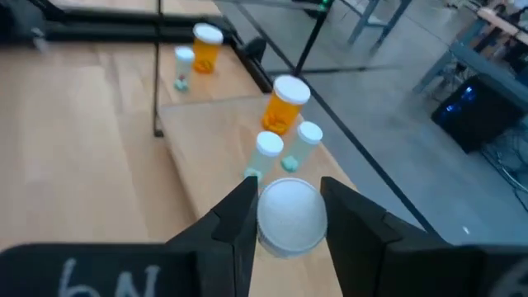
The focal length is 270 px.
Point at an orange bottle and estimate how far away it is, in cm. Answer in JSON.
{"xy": [290, 95], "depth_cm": 30.7}
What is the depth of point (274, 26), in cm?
285.2
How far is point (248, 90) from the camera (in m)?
0.473
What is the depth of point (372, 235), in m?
0.064
